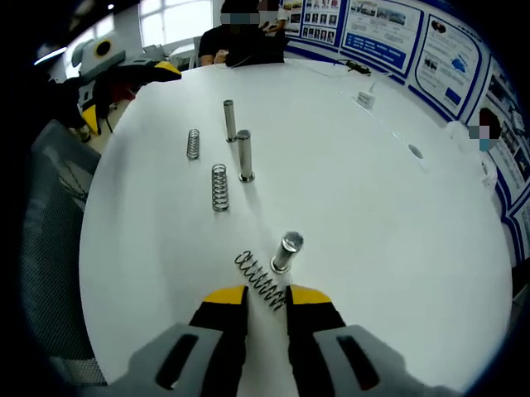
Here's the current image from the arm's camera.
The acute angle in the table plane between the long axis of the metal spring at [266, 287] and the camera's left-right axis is 52°.
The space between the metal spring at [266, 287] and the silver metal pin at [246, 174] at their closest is 7.2 cm.
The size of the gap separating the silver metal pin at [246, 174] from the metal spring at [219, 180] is 1.4 cm.
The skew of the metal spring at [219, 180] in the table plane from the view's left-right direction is 79°.
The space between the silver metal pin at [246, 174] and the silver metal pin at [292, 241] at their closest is 8.3 cm.
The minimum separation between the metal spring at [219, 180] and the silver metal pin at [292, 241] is 6.4 cm.
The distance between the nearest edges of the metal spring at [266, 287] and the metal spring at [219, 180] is 4.4 cm.
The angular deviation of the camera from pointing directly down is 34°.
